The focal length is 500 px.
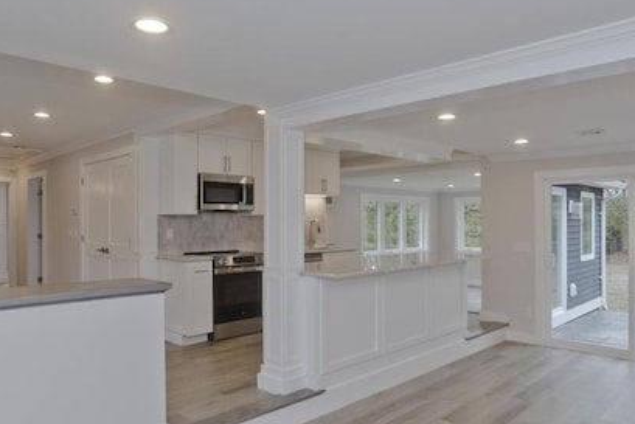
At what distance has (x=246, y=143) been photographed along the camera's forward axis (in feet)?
19.0

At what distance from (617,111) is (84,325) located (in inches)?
153

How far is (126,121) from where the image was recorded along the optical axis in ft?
16.1

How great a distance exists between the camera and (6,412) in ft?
7.48

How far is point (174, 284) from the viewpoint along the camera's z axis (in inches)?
198

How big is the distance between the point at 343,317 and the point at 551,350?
297 cm

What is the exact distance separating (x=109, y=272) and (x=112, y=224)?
0.57 metres

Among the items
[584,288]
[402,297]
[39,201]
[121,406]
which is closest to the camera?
[121,406]

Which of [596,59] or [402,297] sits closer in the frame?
[596,59]

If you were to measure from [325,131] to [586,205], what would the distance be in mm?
3672

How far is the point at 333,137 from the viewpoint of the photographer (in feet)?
14.1

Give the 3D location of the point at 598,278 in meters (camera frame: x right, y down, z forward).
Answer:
(3.26, 0.78, 5.79)

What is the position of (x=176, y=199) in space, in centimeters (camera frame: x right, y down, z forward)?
(-145, -12, 518)

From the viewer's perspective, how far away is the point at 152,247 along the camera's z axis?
5315 mm

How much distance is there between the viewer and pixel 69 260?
6561mm

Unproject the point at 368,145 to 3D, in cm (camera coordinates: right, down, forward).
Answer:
(47, -61, 468)

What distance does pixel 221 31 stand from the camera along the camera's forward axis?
2293 mm

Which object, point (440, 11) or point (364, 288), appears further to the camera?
point (364, 288)

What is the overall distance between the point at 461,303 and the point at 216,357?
2.66 m

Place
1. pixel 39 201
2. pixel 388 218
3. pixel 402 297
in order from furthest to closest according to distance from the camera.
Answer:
pixel 388 218 → pixel 39 201 → pixel 402 297

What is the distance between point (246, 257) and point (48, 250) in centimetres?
340

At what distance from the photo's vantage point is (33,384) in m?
2.36

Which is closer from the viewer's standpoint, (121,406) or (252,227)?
(121,406)
